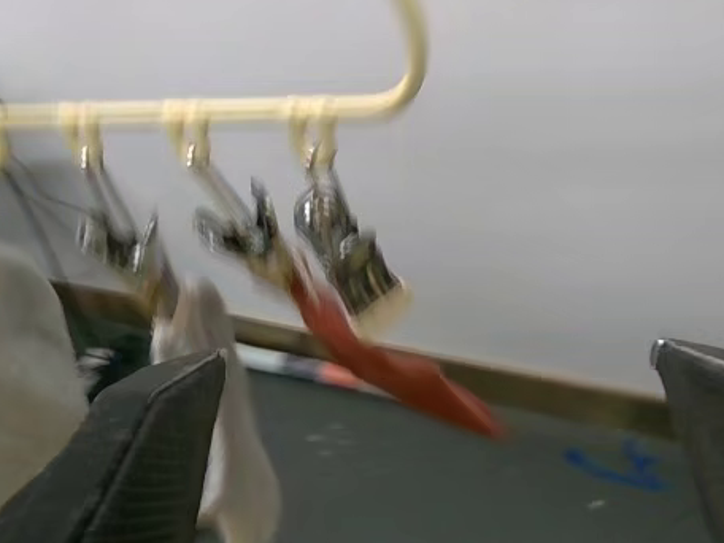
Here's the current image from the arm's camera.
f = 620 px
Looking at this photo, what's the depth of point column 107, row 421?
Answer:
Roughly 7.4 centimeters
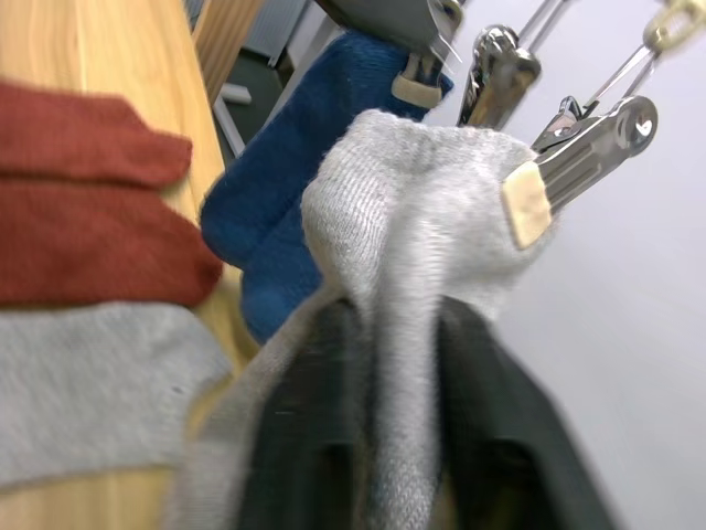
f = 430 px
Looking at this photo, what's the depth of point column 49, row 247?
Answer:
Roughly 23.3 centimeters
